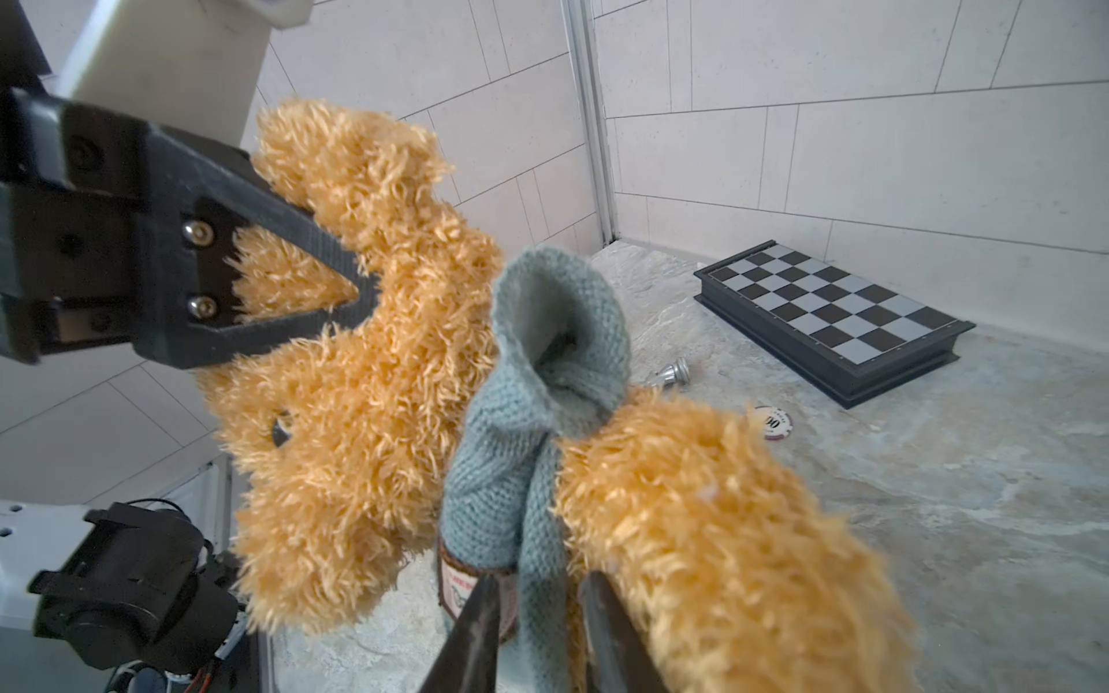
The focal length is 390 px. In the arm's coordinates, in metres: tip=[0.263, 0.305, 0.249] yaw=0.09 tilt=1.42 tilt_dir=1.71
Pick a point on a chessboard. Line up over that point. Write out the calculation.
Chessboard: pixel (860, 338)
Spot straight below the gripper: (529, 596)
Offset right in the image ≈ 0.285 m
Offset up in the image ≈ 0.279 m
Image right, in the arm's axes = (cos(yaw), sin(yaw)) = (cos(0.09), sin(0.09)) = (0.996, 0.090)
Image up, in the arm's axes = (-sin(yaw), cos(yaw)) = (-0.090, 0.996)
Move = offset right * image right + offset up * image up = 0.285 * (0.996, 0.090) + 0.279 * (-0.090, 0.996) = (0.259, 0.304) m
Target = tip + move = (0.263, 0.305) + (0.259, 0.304) = (0.522, 0.609) m
Distance to move = sqrt(0.259^2 + 0.304^2) = 0.399 m
Lined up before the move (within 0.02 m)? 0.399 >= 0.02, so no
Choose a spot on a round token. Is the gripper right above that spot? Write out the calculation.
Round token: pixel (776, 420)
Spot straight below the gripper: (529, 596)
Offset right in the image ≈ 0.189 m
Offset up in the image ≈ 0.237 m
Image right, in the arm's axes = (cos(yaw), sin(yaw)) = (cos(0.09), sin(0.09)) = (0.996, 0.090)
Image up, in the arm's axes = (-sin(yaw), cos(yaw)) = (-0.090, 0.996)
Move = offset right * image right + offset up * image up = 0.189 * (0.996, 0.090) + 0.237 * (-0.090, 0.996) = (0.167, 0.253) m
Target = tip + move = (0.263, 0.305) + (0.167, 0.253) = (0.430, 0.558) m
Distance to move = sqrt(0.167^2 + 0.253^2) = 0.303 m
Lined up (within 0.02 m)? 0.303 >= 0.02, so no
